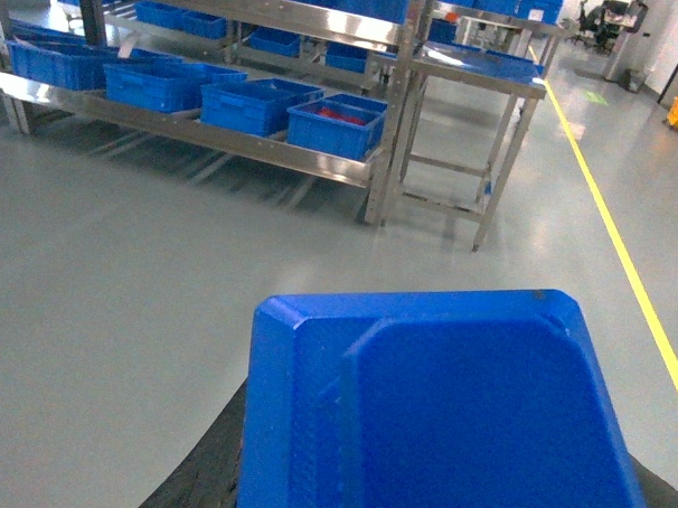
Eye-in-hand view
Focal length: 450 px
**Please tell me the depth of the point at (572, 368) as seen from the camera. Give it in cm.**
The point at (572, 368) sits about 6.0 cm away.

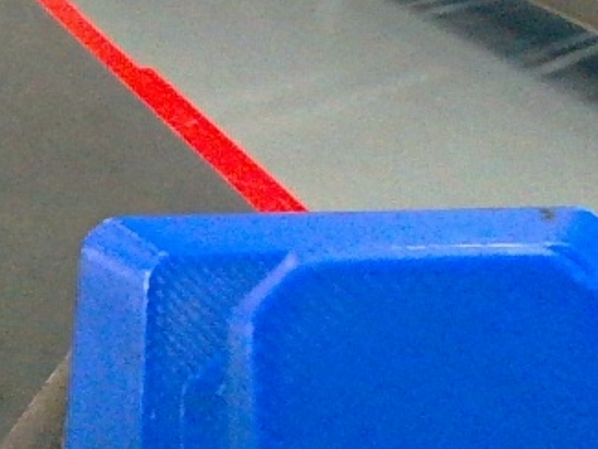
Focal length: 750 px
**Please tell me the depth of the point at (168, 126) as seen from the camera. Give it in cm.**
The point at (168, 126) sits about 59.2 cm away.

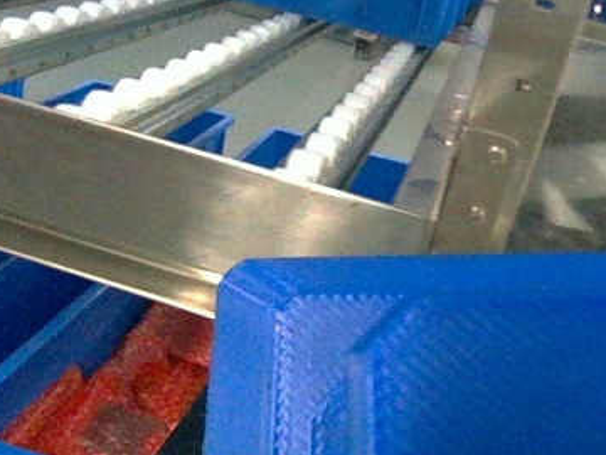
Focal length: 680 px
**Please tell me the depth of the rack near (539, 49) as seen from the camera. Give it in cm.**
The rack near (539, 49) sits about 38.7 cm away.

